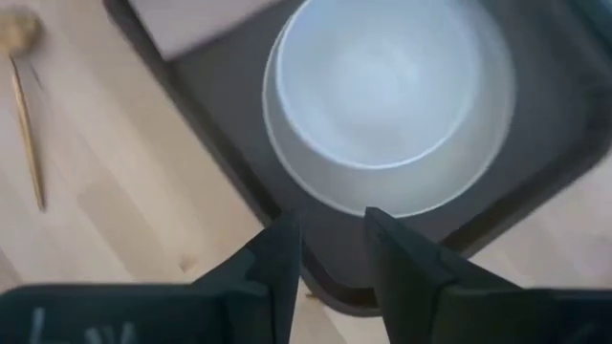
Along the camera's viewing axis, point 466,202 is 30.8cm out.
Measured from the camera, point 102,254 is 31.3cm away.
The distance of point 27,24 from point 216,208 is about 26.8cm.
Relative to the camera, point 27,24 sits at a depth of 30.9cm.
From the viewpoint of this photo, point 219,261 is 31.2cm away.
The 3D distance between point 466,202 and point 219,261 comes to 25.7cm.
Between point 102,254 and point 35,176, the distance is 10.6cm.
